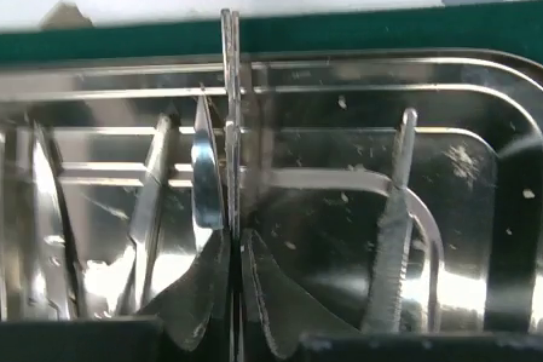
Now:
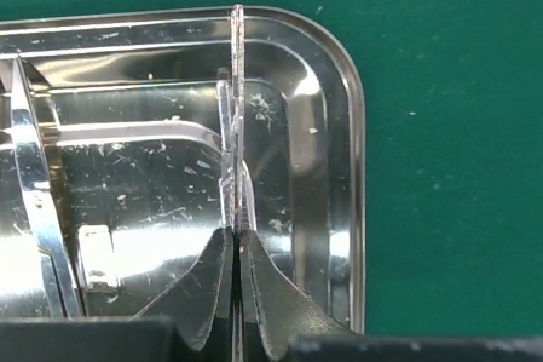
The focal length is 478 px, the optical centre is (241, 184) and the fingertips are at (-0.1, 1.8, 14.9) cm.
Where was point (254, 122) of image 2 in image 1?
[452, 179]
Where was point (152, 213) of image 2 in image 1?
[323, 268]
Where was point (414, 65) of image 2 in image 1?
out of view
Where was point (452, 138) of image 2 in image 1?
out of view
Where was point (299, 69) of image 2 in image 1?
[517, 122]
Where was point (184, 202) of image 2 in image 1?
[360, 260]
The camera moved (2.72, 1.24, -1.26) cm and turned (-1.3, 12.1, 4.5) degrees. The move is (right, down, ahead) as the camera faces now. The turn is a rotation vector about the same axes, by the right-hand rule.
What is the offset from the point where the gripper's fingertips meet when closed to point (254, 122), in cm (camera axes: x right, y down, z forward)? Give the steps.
Same point in image 1: (452, 179)
Lens distortion: small
With the camera's turn undone = (452, 179) rotated by (1.3, -12.1, -4.5) degrees = (339, 157)
Shift in x = 339 - 254 = 85 px
Pixels from centre = 339 - 241 = 98 px
Depth = (focal length · move right - pixels from centre · move ahead) / shift = (478 · 2.72 - 98 · (-1.26)) / 85 = (1300.16 - (-123.48)) / 85 = 1423.64 / 85 = 16.7 cm
Right of the camera = (x - centre x) · depth / focal length = (254 - 241) · 16.7 / 478 = 0.5 cm
Down from the camera = (y - centre y) · depth / focal length = (122 - 184) · 16.7 / 478 = -2.2 cm
From the fingertips = (right, down, depth) - fingertips = (0.5, -2.2, 16.7) - (-0.1, 1.8, 14.9) = (0.6, -4.0, 1.8) cm
Between the fingers? no
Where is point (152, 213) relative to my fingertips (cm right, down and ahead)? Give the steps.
Same point in image 1: (323, 268)
Lens distortion: small
With the camera's turn undone = (323, 268) rotated by (1.3, -12.1, -4.5) degrees = (227, 253)
Shift in x = 227 - 152 = 75 px
Pixels from centre = 227 - 241 = -14 px
Depth = (focal length · move right - pixels from centre · move ahead) / shift = (478 · 2.72 - (-14) · (-1.26)) / 75 = (1300.16 - 17.64) / 75 = 1282.52 / 75 = 17.1 cm
Right of the camera = (x - centre x) · depth / focal length = (152 - 241) · 17.1 / 478 = -3.2 cm
Down from the camera = (y - centre y) · depth / focal length = (213 - 184) · 17.1 / 478 = 1.0 cm
From the fingertips = (right, down, depth) - fingertips = (-3.2, 1.0, 17.1) - (-0.1, 1.8, 14.9) = (-3.1, -0.8, 2.2) cm
Between the fingers? no
